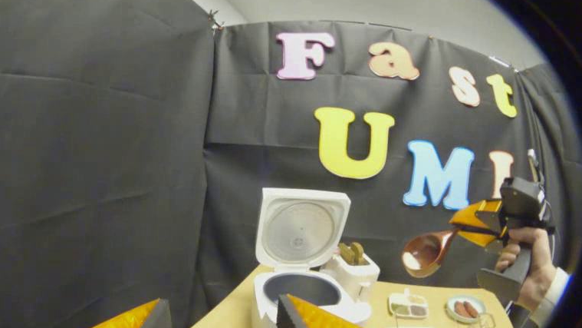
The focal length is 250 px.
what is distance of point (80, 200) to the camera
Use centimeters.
about 50.0 cm
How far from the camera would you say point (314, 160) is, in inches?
about 45.1 in
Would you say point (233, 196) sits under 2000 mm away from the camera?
yes
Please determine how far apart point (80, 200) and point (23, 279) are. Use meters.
about 0.327 m
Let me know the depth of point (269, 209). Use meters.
about 0.638 m
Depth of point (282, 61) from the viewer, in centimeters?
about 122.0 cm
